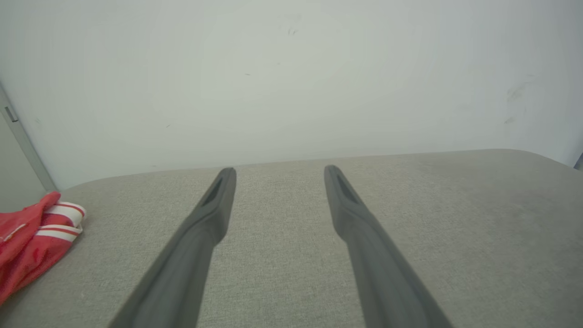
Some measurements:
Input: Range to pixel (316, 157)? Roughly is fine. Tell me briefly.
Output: About 0.65 m from the camera.
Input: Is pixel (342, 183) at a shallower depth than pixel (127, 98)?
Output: Yep
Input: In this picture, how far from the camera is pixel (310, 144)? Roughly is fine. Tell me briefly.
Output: Around 0.63 m.
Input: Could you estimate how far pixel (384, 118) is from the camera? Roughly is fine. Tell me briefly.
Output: 0.63 m, roughly.
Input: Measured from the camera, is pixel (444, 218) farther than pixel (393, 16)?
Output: Nope
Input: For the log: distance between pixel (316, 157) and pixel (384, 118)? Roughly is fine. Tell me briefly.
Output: Approximately 0.22 m.
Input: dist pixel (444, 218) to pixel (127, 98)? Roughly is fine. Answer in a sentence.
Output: That's roughly 0.66 m.
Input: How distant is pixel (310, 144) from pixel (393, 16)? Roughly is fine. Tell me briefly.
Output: Roughly 0.37 m.
